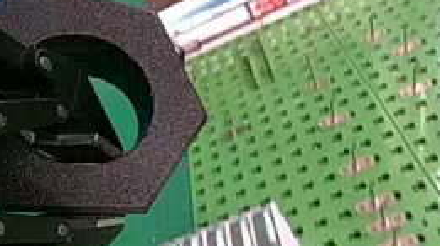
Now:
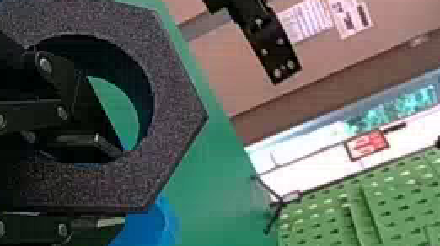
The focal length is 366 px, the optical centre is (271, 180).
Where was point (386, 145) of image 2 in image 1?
[284, 3]
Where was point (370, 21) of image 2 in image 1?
out of view
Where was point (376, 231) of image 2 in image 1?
[269, 71]
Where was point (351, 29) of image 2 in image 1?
out of view
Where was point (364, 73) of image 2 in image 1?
out of view
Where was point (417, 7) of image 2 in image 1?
out of view
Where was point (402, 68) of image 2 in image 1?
out of view
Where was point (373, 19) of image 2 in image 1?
out of view
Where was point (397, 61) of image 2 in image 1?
out of view
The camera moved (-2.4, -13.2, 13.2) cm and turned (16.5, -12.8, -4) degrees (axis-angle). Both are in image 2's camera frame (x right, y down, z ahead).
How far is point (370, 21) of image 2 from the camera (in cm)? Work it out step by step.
Match in image 1: out of view, so can't triangulate
Depth: about 232.0 cm
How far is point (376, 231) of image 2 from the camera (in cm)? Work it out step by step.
Match in image 1: (269, 71)
Lens distortion: small
Corrected for the turn = (269, 71) rotated by (-16.5, 12.8, 4) degrees = (355, 181)
Shift in y = 181 - 231 = -50 px
Pixels from centre = 181 - 180 = 1 px
Depth = (focal length * move down - pixels from centre * move ahead) / shift = (366 * (-13.2) - 1 * 13.2) / (-50) = (-4831.2 - 13.2) / (-50) = -4844.4 / (-50) = 96.9 cm
